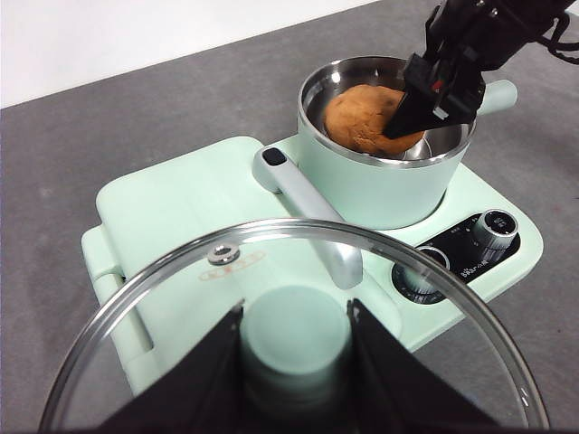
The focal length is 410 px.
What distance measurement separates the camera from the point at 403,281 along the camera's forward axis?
342 mm

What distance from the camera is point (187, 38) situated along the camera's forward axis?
66.0 cm

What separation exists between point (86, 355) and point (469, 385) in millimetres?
317

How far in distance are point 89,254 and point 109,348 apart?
80 mm

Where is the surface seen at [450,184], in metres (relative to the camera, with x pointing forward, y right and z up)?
(0.423, 0.159, 0.034)

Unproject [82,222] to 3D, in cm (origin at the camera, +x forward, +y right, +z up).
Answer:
(45.4, -23.4, -0.6)

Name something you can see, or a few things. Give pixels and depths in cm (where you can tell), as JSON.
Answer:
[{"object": "glass lid", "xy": [226, 261]}, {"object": "potato", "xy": [363, 118], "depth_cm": 36.7}, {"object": "small mint-green steamer pot", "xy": [363, 186], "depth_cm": 34.4}]

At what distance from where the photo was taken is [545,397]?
1.137ft

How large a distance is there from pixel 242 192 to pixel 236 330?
0.28 meters

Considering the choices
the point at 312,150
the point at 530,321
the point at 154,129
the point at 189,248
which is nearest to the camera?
the point at 189,248

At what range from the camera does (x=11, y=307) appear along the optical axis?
1.271 feet

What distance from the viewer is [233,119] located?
0.57 m

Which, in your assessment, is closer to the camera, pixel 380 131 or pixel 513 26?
pixel 513 26

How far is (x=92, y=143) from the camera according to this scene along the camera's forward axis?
53.6cm

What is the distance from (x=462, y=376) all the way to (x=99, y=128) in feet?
1.71

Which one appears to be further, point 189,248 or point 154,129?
point 154,129

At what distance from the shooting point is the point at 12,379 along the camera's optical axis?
13.61 inches

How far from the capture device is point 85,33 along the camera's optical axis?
571 mm
